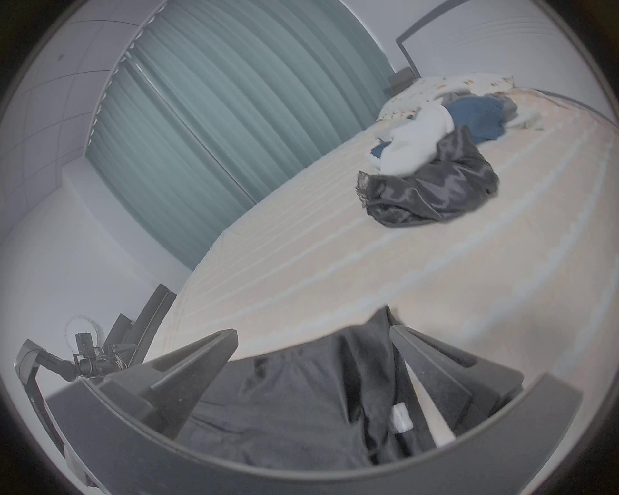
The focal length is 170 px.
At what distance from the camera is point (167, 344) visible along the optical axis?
463 mm

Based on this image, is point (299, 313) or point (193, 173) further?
point (193, 173)

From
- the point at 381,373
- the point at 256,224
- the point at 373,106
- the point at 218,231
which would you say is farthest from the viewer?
the point at 218,231

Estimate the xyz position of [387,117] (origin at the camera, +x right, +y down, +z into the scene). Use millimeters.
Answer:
(459, -768, 770)

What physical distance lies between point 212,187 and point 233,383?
170.3cm

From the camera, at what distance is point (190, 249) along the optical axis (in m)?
1.94

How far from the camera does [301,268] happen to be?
29.8 cm

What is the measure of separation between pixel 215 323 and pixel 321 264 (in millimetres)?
307

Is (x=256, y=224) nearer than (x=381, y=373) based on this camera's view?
No

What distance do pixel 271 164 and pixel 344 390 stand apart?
152.1 cm

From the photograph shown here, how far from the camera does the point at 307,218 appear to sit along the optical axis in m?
0.44

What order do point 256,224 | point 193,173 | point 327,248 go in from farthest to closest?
point 193,173 > point 256,224 > point 327,248

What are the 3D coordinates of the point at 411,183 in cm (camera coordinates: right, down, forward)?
(14.3, -9.1, 20.5)

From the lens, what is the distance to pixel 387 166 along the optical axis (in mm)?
239

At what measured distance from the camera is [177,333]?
0.47 meters

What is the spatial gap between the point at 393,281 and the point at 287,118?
1.44 m

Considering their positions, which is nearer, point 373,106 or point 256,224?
point 256,224

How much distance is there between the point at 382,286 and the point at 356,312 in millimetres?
43

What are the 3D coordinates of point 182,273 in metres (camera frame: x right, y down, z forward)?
(-1.850, 0.375, 2.065)

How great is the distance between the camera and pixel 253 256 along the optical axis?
494mm

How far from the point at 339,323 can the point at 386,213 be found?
0.542 feet

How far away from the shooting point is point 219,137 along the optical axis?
1173 mm

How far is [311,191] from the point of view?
23.30 inches
